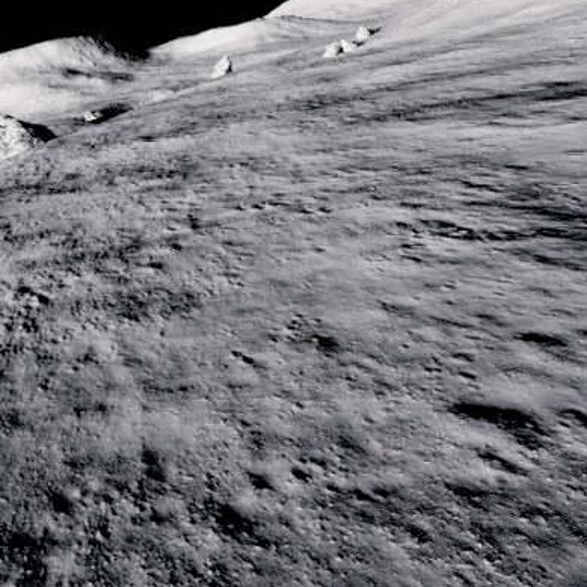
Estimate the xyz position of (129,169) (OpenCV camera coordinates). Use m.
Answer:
(-14.43, -10.60, 41.93)

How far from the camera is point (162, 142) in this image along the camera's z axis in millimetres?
52453

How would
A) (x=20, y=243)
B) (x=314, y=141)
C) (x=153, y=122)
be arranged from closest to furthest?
(x=20, y=243) < (x=314, y=141) < (x=153, y=122)

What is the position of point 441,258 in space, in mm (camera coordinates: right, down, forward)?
(4685, -1020, 16794)

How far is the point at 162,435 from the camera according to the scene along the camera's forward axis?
1049cm

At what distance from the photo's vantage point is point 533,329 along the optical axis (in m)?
12.4

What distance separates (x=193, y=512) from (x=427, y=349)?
271 inches

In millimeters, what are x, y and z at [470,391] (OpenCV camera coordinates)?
(3647, 2119, 10575)

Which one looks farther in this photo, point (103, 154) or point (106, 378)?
point (103, 154)

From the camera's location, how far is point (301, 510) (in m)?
8.17

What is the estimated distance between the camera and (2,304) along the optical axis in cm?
1926

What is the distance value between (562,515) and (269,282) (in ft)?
37.4

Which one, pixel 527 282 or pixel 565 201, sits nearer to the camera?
pixel 527 282

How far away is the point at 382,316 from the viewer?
14051 mm

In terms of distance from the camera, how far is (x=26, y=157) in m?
64.5

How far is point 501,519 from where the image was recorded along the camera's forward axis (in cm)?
760

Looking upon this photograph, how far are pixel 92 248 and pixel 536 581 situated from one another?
22998 millimetres

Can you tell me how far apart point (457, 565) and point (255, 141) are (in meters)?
39.7

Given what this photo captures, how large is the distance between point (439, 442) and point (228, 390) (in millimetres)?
5029

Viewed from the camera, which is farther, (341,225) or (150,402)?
(341,225)

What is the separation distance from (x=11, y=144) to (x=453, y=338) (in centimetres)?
8444

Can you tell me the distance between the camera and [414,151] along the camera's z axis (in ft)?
97.8

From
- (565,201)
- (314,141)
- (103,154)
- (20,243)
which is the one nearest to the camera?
(565,201)
